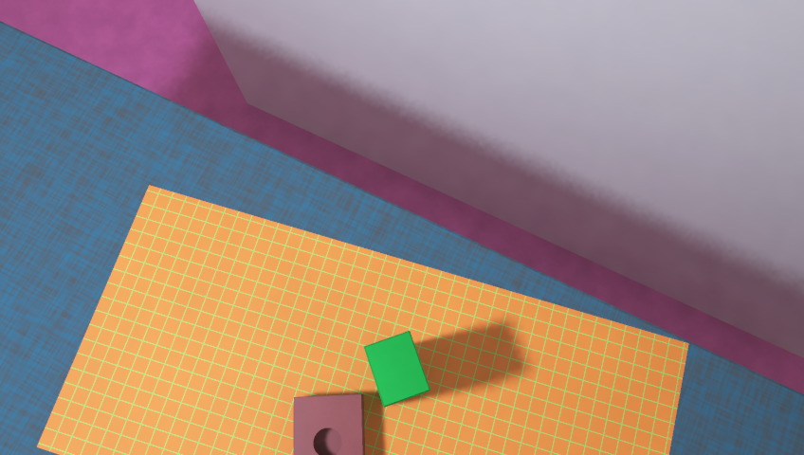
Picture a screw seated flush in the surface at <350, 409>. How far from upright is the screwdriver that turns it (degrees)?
0

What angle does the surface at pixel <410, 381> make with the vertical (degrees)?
90

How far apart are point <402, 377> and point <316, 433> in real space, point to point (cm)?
10.1

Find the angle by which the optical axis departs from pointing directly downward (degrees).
15

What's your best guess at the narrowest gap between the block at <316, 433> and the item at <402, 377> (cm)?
1.3

